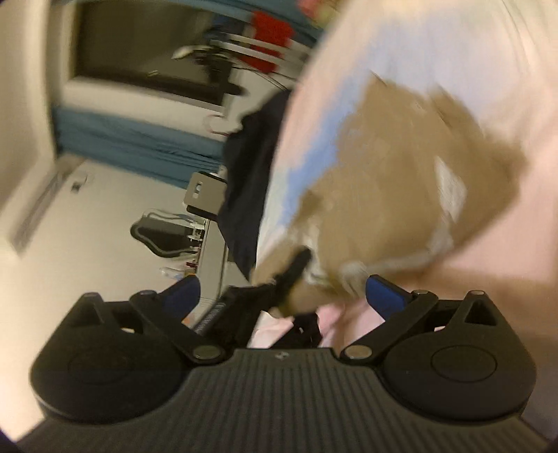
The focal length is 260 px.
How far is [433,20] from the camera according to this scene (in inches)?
6.98

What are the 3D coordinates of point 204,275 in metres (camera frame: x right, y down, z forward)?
(-0.413, 0.299, 1.280)

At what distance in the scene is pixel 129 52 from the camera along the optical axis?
55.65 inches

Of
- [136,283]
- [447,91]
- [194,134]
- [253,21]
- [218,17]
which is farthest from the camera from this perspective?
[194,134]

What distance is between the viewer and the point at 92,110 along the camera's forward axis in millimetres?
1653

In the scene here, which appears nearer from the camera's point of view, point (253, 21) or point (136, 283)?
point (253, 21)

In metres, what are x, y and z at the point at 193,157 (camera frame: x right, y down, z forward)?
(-0.764, -0.511, 2.063)

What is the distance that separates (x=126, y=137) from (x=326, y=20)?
179.9 centimetres

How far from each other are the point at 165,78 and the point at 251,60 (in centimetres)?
102.8

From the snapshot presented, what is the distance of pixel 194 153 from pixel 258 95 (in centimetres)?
73.6

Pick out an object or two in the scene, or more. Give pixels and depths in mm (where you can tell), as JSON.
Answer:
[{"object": "desk chair", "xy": [164, 237], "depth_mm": 1802}, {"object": "dark garment", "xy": [251, 174], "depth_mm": 642}, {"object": "bed cover", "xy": [506, 52]}]

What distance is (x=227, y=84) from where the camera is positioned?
5.365 ft

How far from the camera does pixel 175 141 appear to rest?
195.2 cm

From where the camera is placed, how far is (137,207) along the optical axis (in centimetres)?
190.8

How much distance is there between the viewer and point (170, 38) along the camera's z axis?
1.398 metres

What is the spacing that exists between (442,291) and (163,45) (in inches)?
82.10

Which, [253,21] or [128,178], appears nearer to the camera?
[253,21]

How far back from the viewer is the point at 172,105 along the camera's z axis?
1.764 m
